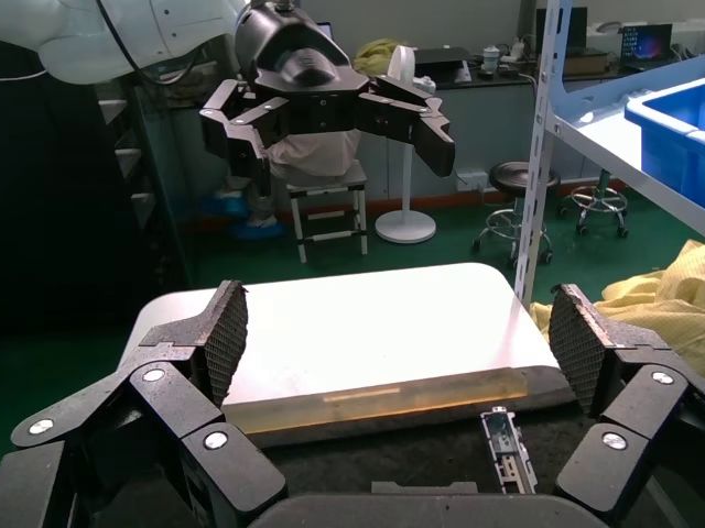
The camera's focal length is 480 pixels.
In this photo, of pixel [492, 254] and pixel [283, 336], the one closer to the camera is pixel [283, 336].
The estimated distance from pixel [492, 254] to pixel [41, 354] is 2.1 metres.
The Euclidean distance from pixel [74, 205] to pixel [474, 163] measures 2.0 metres.
Comparing pixel [74, 205] with pixel [269, 310], the object at greater depth is pixel [74, 205].
By my estimate, pixel [41, 354] is 2.0 metres from the camera.
Between pixel [695, 143] and pixel [474, 163], the one lying at greater depth is pixel [474, 163].
Between pixel [283, 336] and pixel [695, 143], the distance is 0.5 metres.
